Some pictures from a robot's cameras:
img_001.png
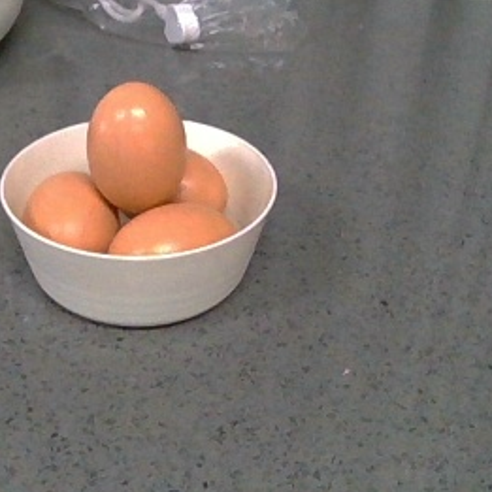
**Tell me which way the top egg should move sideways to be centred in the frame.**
right

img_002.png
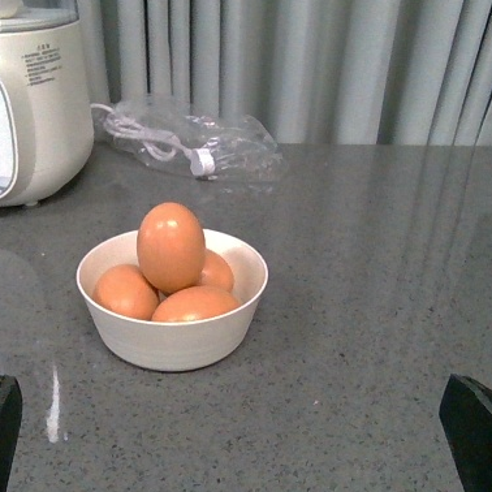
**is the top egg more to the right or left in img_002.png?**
left

